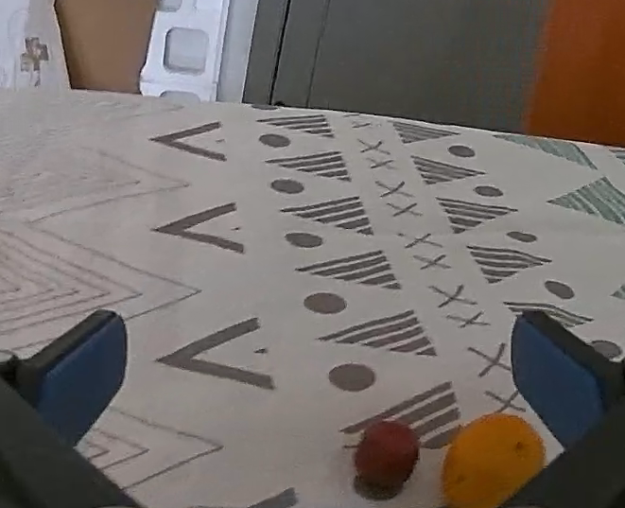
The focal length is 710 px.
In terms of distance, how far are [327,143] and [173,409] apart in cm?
22.6

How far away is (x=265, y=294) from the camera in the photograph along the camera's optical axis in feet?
1.023

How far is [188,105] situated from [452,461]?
11.60 inches

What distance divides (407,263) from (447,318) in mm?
43

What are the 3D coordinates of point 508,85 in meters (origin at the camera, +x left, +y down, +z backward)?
(-0.522, -0.439, -1.785)

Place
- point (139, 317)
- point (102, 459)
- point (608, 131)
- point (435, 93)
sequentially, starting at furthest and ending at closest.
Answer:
point (435, 93) > point (608, 131) > point (139, 317) > point (102, 459)

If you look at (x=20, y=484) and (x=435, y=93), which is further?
(x=435, y=93)

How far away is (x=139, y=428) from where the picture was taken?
24.3 cm

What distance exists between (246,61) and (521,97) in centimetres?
74.5

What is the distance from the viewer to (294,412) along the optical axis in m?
0.260

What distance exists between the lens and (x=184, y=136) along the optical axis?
410mm

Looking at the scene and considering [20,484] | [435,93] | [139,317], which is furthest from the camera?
[435,93]

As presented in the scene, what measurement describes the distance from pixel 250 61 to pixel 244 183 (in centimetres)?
136.0

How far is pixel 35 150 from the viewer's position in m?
0.369

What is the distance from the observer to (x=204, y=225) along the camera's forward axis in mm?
345

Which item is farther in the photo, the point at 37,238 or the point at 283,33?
the point at 283,33

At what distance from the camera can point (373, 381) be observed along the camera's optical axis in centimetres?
27.6

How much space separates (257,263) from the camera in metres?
0.328

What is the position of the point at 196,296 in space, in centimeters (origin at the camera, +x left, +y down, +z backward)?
(5.0, 1.9, -30.3)

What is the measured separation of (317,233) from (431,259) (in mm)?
59

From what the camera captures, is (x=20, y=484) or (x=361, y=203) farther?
(x=361, y=203)

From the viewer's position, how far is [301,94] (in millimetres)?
1735

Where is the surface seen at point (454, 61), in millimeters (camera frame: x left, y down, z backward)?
(-363, -485, -1726)
